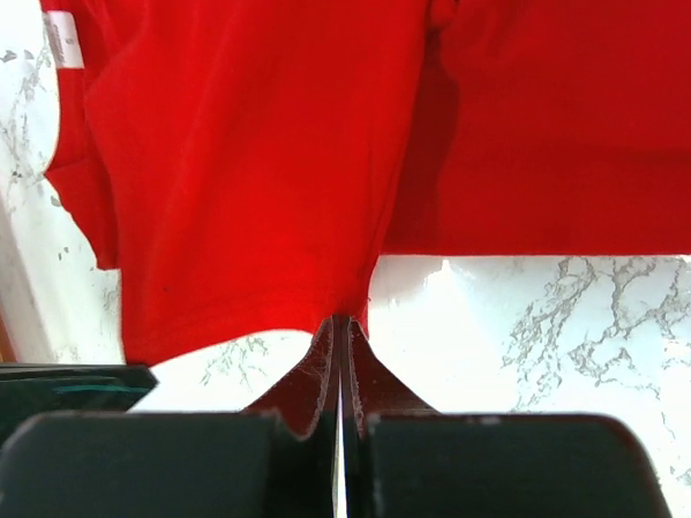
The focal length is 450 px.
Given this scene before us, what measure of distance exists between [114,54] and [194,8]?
5.4cm

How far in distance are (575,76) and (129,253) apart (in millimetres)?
201

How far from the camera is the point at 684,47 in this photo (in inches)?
4.74

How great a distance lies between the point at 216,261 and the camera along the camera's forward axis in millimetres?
203

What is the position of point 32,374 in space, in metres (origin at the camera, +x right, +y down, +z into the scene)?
(-0.136, 0.050, 0.194)

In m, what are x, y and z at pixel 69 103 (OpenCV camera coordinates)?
(-0.140, -0.079, 0.229)

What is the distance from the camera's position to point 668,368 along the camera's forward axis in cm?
15.7

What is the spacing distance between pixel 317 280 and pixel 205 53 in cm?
10.3

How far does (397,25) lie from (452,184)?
2.14 inches

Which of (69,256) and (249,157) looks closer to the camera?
(249,157)

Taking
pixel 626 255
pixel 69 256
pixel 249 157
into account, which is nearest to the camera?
pixel 626 255

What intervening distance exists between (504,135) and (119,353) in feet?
0.970

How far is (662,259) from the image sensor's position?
14.9cm

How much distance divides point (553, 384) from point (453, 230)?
3.00 inches

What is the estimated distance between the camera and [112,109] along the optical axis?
0.706ft

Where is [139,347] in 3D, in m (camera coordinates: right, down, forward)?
(-0.107, 0.046, 0.231)

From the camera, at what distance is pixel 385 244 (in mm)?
175

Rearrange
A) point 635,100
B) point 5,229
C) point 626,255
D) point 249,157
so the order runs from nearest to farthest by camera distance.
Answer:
1. point 635,100
2. point 626,255
3. point 249,157
4. point 5,229

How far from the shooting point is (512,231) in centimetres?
15.7

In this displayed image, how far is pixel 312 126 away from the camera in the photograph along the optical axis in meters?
0.170

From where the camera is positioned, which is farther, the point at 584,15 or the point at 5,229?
the point at 5,229

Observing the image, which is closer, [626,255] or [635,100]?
[635,100]

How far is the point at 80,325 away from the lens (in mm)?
334
